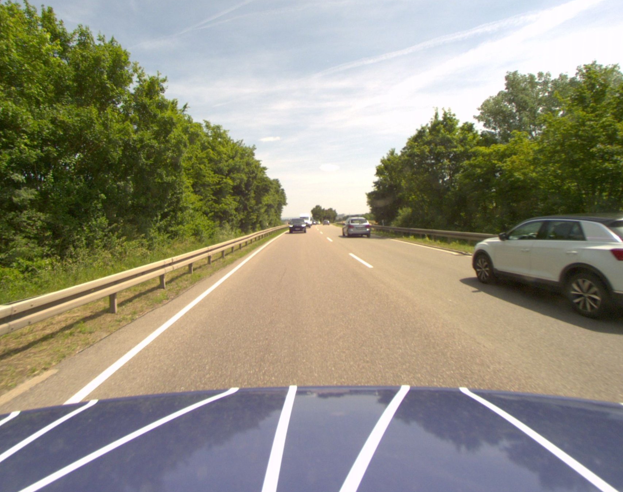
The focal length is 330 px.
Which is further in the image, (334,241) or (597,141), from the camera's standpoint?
(334,241)

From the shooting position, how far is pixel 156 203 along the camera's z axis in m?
13.9

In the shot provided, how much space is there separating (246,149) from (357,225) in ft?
32.7

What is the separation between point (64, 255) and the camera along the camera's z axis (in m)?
9.20

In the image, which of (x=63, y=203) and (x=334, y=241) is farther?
(x=334, y=241)

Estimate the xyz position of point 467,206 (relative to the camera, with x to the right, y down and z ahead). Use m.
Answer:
(10.59, -2.75, 23.26)

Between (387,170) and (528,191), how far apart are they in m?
22.0

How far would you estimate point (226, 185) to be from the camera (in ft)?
75.8

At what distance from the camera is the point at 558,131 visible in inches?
559

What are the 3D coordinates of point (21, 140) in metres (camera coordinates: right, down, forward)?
(-7.23, -2.62, 7.68)

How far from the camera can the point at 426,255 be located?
48.1 ft

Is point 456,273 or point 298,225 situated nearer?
point 456,273

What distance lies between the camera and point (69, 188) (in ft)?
31.0

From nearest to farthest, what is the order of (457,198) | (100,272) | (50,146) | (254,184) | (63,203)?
1. (50,146)
2. (63,203)
3. (100,272)
4. (457,198)
5. (254,184)

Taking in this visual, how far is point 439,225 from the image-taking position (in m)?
25.0

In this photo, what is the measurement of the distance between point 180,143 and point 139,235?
4.19 m

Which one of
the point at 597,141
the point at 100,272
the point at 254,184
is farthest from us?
the point at 254,184

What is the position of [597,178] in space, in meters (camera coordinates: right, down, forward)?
(10.63, -2.59, 12.90)

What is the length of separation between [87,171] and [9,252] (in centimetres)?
406

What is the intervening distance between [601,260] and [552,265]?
0.83 metres

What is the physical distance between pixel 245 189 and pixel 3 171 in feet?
61.2

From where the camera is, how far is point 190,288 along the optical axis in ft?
26.8

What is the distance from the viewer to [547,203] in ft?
50.2
